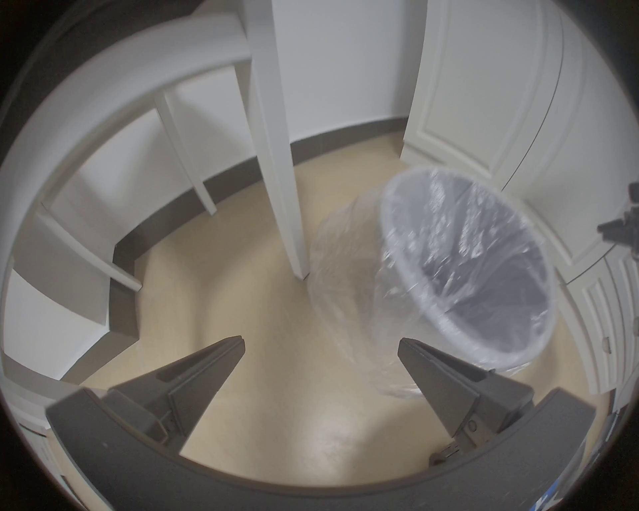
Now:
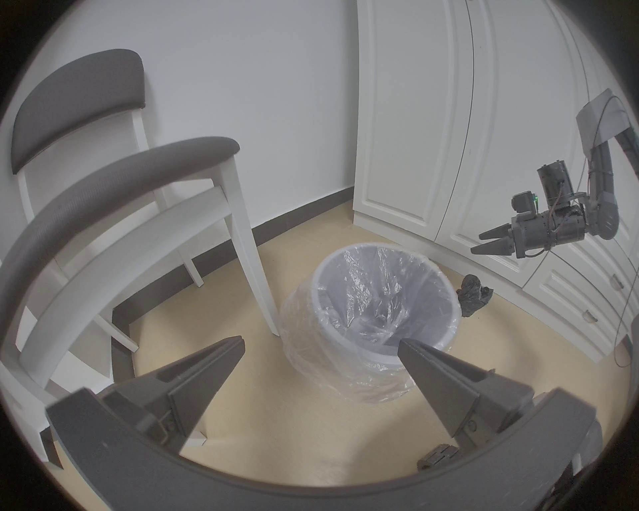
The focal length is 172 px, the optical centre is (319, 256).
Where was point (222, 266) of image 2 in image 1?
[241, 190]
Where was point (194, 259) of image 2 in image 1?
[206, 182]
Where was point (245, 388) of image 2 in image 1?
[256, 340]
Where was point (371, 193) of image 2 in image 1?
[431, 124]
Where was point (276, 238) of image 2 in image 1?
[307, 161]
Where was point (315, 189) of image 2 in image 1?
[358, 111]
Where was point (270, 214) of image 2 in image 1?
[301, 132]
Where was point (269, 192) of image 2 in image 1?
[303, 104]
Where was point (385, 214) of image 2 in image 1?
[444, 153]
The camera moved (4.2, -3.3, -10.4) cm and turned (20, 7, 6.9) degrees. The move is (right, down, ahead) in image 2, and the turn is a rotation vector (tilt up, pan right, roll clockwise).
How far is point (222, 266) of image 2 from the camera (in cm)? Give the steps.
In image 1: (241, 190)
Lens distortion: too large to triangulate
Depth by eye ≈ 64.1 cm
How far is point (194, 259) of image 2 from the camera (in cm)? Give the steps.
In image 1: (206, 182)
Lens distortion: too large to triangulate
Depth by eye ≈ 54.3 cm
